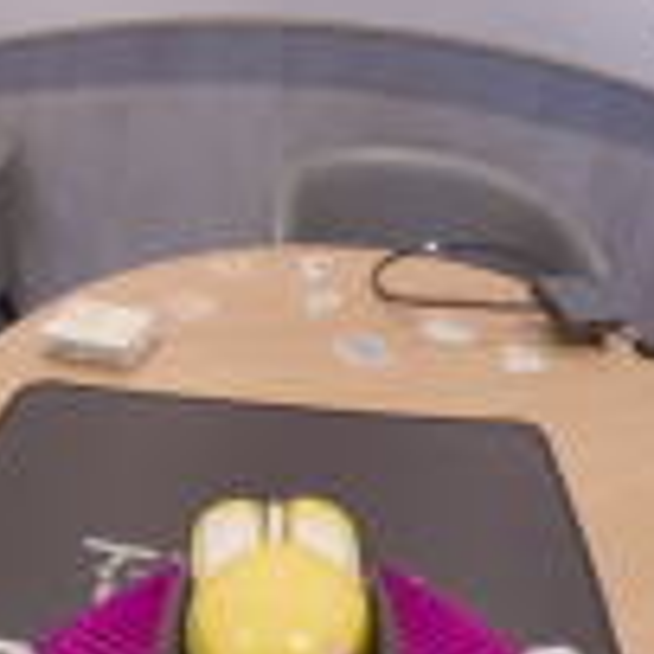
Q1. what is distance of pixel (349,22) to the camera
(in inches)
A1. About 46.1 in

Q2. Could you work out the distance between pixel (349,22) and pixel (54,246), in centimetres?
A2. About 104.8 cm

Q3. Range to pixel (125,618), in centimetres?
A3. About 11.1 cm

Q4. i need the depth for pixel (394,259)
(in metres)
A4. About 0.516 m

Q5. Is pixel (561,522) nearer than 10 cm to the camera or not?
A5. Nope

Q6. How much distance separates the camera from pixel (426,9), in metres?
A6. About 1.137 m

